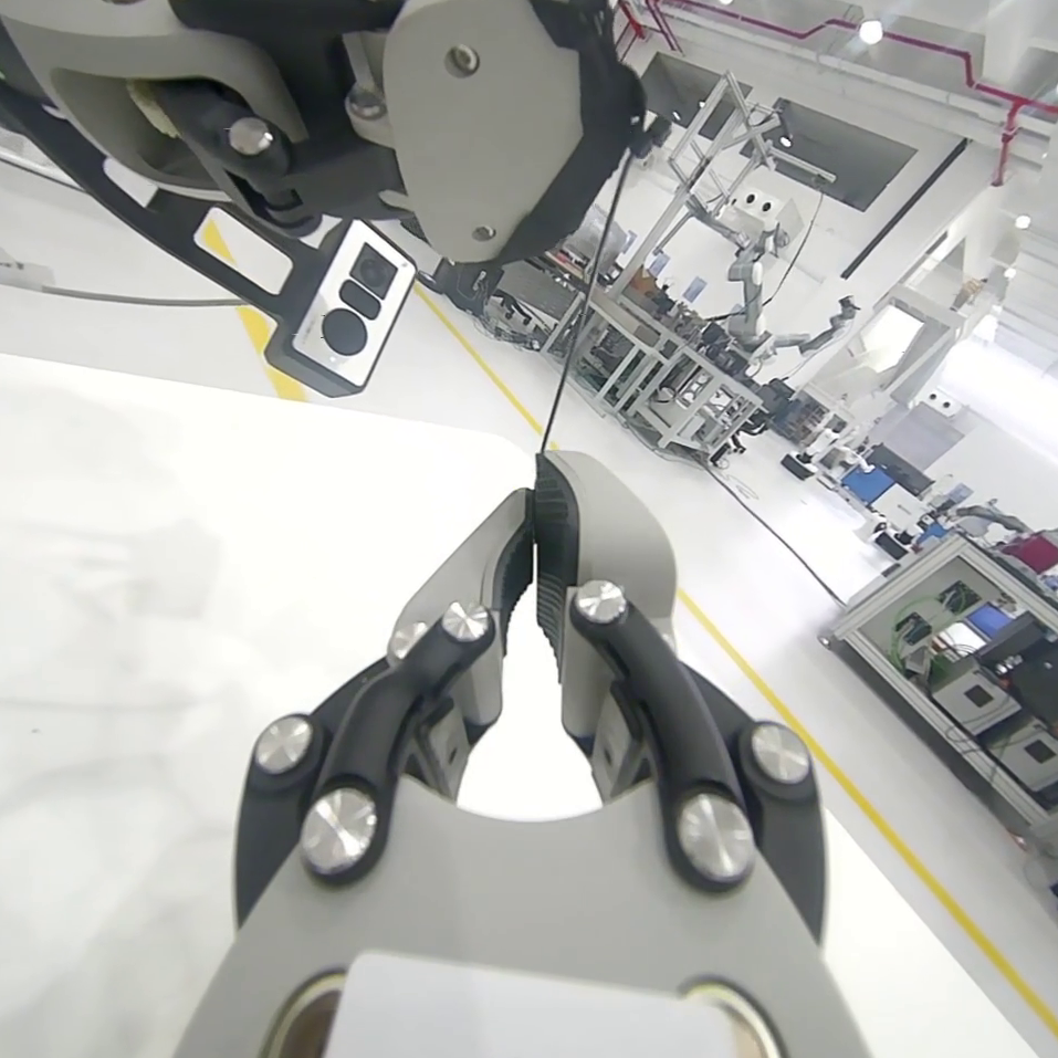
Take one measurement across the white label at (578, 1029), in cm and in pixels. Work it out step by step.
True size ~ 3.5 cm
Opposite edges: (333, 1029), (730, 1029)
Apparent size = 730 - 333 = 397 px
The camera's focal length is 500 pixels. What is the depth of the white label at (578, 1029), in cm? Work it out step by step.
Distance from the camera = focal length * true size / apparent size = 500 * 3.5 / 397 = 4.4 cm
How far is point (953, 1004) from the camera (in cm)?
38.0
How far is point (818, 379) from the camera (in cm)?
587.4
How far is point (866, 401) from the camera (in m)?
5.83
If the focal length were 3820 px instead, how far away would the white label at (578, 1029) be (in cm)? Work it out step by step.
Distance from the camera = focal length * true size / apparent size = 3820 * 3.5 / 397 = 33.7 cm
